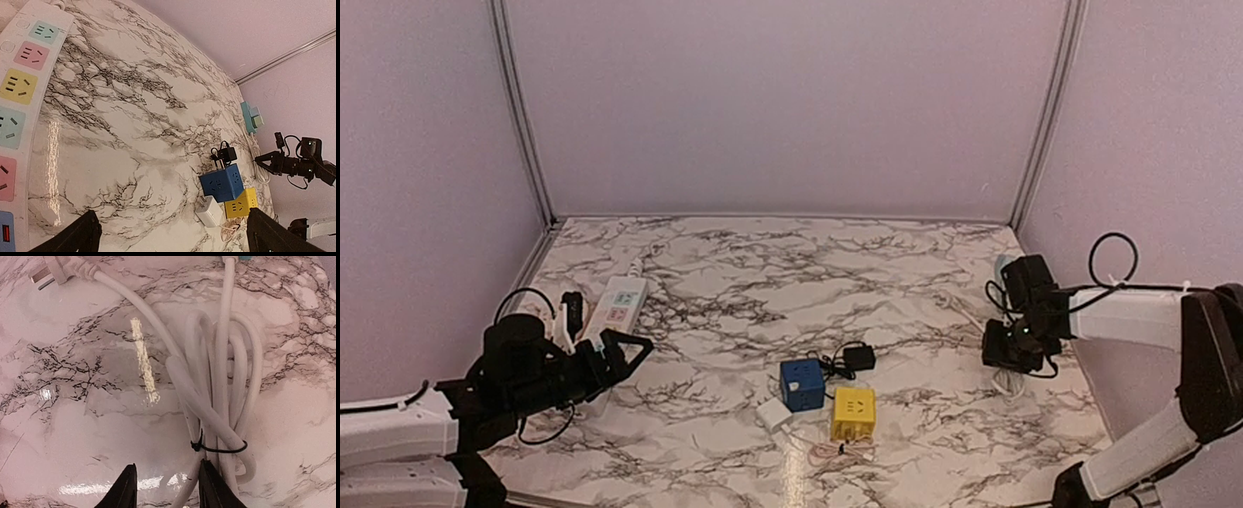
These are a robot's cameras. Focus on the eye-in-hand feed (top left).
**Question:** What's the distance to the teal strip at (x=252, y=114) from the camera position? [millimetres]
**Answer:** Approximately 726 mm.

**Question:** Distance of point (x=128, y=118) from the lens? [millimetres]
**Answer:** Looks like 251 mm.

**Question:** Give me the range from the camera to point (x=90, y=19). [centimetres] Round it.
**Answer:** Close to 26 cm.

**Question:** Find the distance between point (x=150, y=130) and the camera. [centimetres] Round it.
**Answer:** Roughly 28 cm from the viewpoint.

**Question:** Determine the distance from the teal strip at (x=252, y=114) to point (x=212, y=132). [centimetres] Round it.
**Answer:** Looks like 39 cm.

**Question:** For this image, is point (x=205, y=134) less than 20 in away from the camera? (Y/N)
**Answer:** Y

